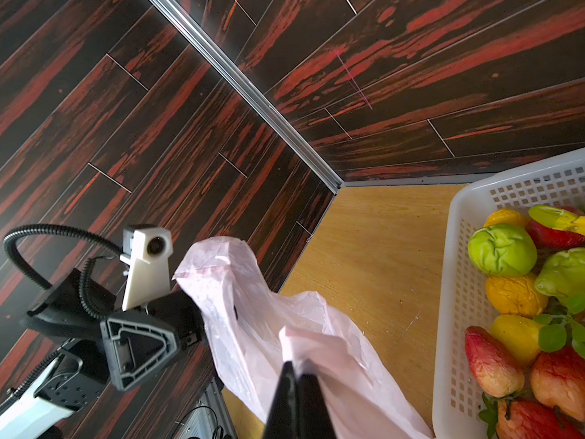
Q: Which of these two is further from the camera: the surface at 471,79, the surface at 342,253?
[a] the surface at 471,79
[b] the surface at 342,253
A: [b] the surface at 342,253
Q: Work out how far the surface at 324,109 is from the camera's viewpoint.
[a] 149 cm
[b] 69 cm
A: [b] 69 cm
Q: i need the depth for the surface at 534,275
[a] 34 cm
[b] 13 cm
[c] 21 cm
A: [a] 34 cm
